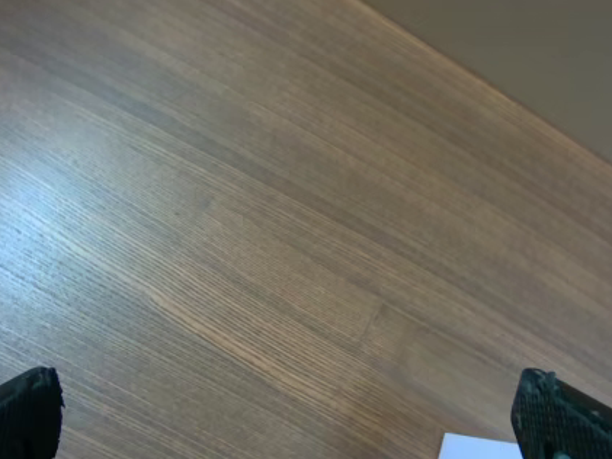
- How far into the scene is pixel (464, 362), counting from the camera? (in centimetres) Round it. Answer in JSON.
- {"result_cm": 40}
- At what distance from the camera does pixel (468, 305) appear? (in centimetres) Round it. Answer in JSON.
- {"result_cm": 42}
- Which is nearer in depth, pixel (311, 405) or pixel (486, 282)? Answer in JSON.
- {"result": "pixel (311, 405)"}
